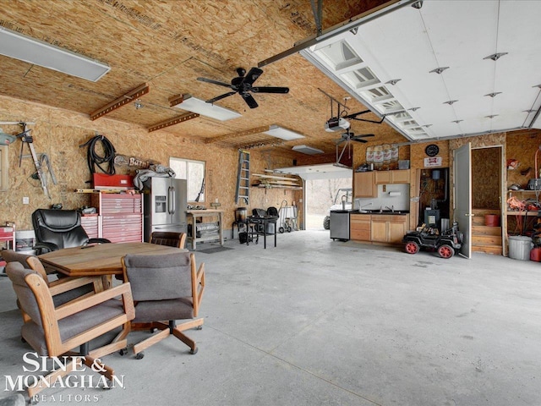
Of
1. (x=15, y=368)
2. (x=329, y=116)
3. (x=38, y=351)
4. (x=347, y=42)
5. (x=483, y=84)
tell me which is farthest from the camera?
(x=329, y=116)

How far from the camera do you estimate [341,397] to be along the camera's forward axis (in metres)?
1.75

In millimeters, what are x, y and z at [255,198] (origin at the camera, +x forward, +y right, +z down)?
(10000, -542, -170)

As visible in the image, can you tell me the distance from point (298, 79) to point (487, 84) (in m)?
2.46

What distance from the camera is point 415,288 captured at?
155 inches

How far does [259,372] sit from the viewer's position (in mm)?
1988

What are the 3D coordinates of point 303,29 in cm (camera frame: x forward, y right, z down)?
(289, 35, -184)

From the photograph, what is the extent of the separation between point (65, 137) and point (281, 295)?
213 inches

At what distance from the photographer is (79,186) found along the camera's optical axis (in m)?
5.74

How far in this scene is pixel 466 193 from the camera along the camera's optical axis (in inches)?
227

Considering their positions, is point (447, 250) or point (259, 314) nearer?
point (259, 314)

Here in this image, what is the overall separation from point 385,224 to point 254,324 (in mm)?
5838

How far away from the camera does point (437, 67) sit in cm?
307

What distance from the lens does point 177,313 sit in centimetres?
210

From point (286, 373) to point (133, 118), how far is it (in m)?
6.11

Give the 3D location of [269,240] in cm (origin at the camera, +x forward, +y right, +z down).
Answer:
(847, -4, 117)

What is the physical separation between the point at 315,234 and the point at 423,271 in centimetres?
516

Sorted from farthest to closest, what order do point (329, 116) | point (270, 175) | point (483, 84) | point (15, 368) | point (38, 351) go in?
point (270, 175) > point (329, 116) > point (483, 84) > point (15, 368) > point (38, 351)

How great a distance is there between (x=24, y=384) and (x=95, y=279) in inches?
30.1

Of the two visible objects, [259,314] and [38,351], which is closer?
[38,351]

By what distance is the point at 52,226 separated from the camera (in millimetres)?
3994

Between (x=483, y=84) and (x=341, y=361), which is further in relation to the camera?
(x=483, y=84)

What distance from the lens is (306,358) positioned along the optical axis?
2174 millimetres
